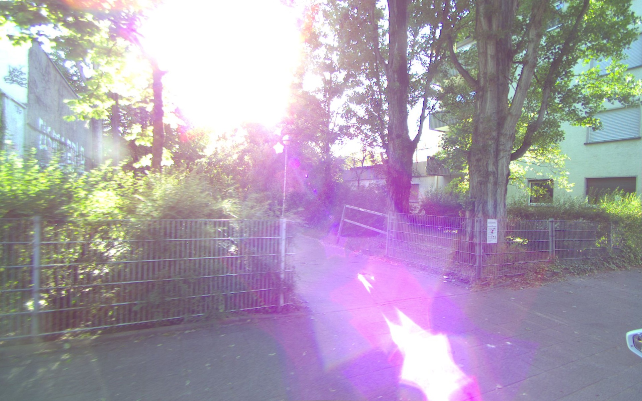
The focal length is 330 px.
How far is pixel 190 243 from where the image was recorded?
3.77 metres

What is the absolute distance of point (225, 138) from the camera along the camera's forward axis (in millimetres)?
30332

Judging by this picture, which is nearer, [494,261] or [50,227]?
[50,227]

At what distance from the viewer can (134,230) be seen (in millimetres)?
3318

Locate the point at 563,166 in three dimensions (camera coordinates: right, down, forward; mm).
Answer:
(11123, -1621, 15243)

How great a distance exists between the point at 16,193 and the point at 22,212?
0.35 metres

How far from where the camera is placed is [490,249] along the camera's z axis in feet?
24.1

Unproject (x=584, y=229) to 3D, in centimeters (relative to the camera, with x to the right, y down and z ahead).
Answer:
(641, 62, 807)

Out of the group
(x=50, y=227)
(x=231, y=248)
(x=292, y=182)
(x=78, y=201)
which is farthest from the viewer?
(x=292, y=182)

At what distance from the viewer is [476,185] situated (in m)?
7.74

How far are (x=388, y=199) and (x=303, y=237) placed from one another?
3055mm

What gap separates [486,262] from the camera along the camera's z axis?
652 centimetres

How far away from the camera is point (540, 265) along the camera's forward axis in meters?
6.75

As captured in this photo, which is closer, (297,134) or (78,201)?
(78,201)

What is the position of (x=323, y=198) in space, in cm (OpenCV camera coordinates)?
(1, -15, 1320)

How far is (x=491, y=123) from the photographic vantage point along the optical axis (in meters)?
7.32

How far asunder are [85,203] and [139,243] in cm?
70

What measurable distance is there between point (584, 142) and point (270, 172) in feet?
52.9

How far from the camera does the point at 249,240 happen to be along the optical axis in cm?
415

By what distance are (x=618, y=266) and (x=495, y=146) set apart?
4.20 meters

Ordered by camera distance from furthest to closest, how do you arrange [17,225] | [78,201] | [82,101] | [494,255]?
[82,101] → [494,255] → [78,201] → [17,225]

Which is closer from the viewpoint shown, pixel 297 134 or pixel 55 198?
pixel 55 198

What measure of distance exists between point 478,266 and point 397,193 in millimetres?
4323
